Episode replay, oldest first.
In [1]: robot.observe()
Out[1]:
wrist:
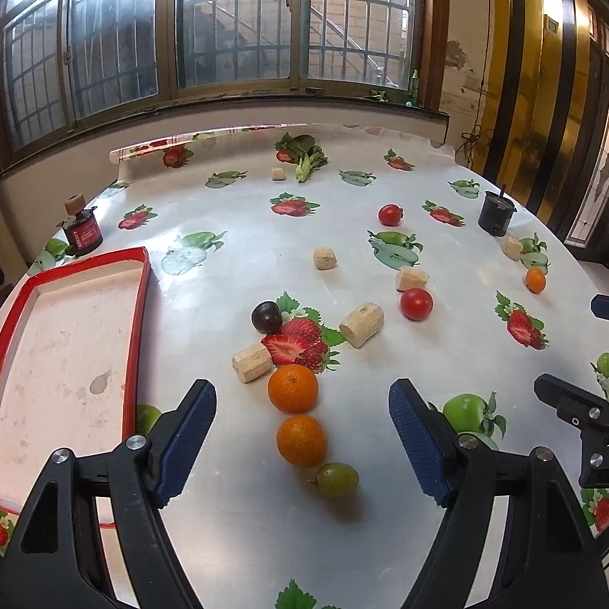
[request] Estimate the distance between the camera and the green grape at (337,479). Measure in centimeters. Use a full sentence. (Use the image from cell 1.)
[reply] The z-distance from the camera to the green grape at (337,479) is 15.3 centimetres.
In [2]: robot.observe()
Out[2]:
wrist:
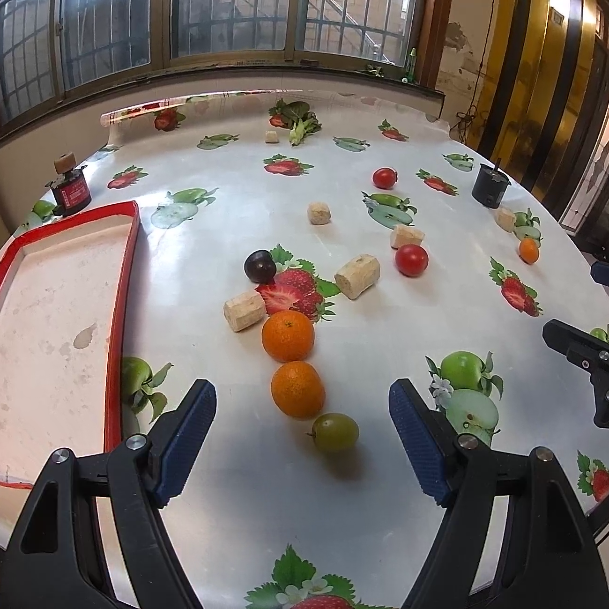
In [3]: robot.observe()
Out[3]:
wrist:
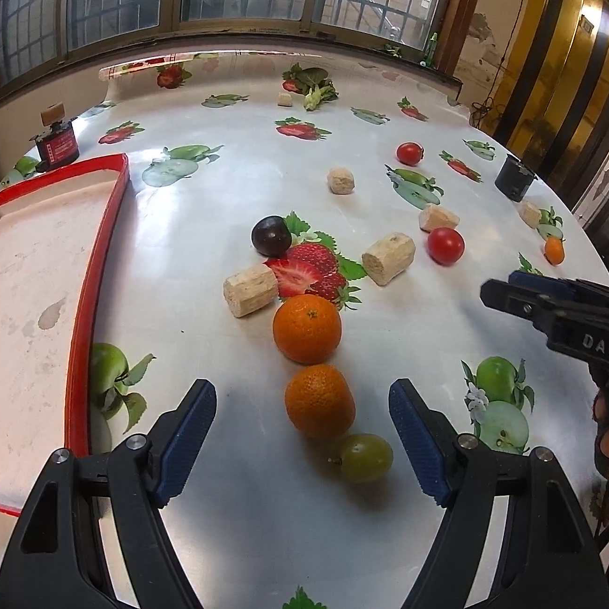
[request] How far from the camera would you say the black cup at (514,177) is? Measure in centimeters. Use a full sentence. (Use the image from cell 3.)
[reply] The camera is separated from the black cup at (514,177) by 33.4 centimetres.
